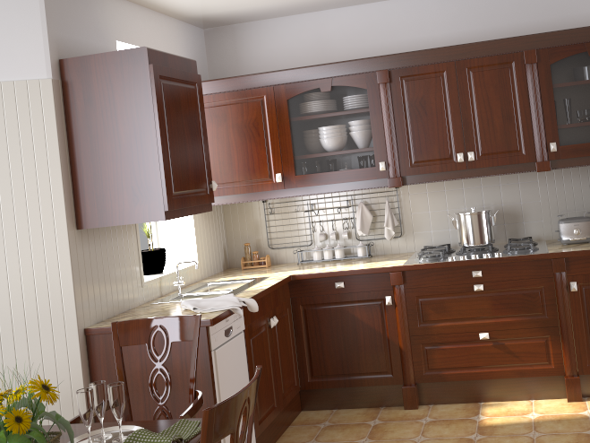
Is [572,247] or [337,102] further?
[337,102]

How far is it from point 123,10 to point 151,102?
1004 mm

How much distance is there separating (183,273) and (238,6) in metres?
1.63

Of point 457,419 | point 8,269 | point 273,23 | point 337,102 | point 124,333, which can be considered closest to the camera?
point 124,333

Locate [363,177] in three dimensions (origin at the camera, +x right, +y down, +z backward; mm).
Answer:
(408, -262, -4670)

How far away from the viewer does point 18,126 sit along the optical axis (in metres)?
3.55

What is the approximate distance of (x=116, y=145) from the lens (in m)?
3.60

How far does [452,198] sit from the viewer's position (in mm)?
4992

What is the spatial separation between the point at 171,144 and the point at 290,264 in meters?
1.76

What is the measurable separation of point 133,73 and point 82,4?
610mm

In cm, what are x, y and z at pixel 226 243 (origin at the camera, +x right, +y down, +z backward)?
(-46, 14, -544)

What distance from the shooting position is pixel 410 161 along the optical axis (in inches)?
181

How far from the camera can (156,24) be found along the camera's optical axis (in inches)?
183

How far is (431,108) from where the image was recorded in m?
4.52

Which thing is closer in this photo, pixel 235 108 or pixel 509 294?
pixel 509 294

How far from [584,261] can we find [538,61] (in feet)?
3.73

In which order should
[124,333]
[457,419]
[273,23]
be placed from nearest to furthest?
[124,333] → [457,419] → [273,23]

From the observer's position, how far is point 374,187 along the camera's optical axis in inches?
184

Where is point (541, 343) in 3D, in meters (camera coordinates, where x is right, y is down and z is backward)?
(1.36, 0.67, -4.36)

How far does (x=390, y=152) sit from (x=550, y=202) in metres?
1.09

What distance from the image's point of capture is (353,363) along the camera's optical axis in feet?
15.3

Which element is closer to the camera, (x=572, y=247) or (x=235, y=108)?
(x=572, y=247)

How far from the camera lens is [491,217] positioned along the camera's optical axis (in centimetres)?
462
